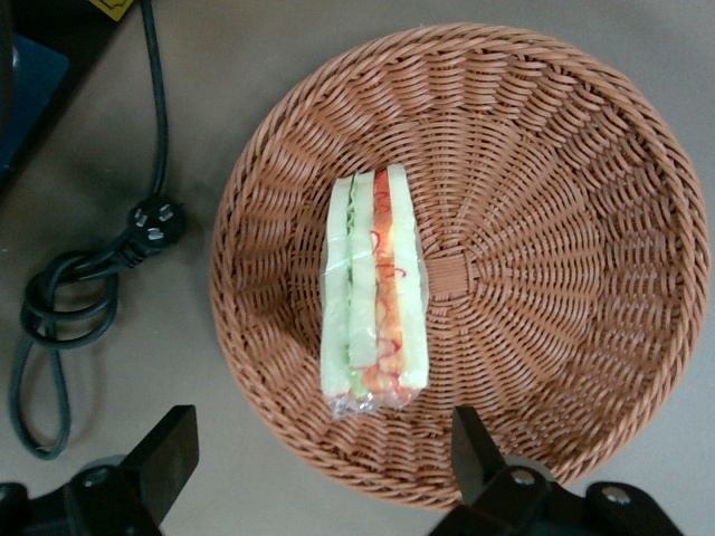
Between the spot at 388,239 and the spot at 196,374, which is nearer the lens?

The closer one is the spot at 388,239.

How far off is the spot at 442,274 from whoever took this picture in inches?

Around 11.6 inches.

Tell me the distance from the camera to the spot at 355,112. Measure in inches.

The depth is 10.6 inches.

I'm trying to figure out if the spot at 693,276 or the spot at 148,50 is closer to the camera. Which?

That's the spot at 693,276.

